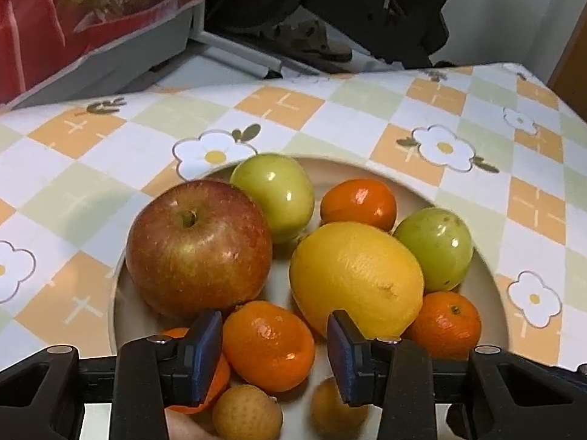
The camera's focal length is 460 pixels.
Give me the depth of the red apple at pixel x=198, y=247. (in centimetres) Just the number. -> 17.9
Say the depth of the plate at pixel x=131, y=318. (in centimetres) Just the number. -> 19.6
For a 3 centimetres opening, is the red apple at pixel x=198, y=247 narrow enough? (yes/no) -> No.
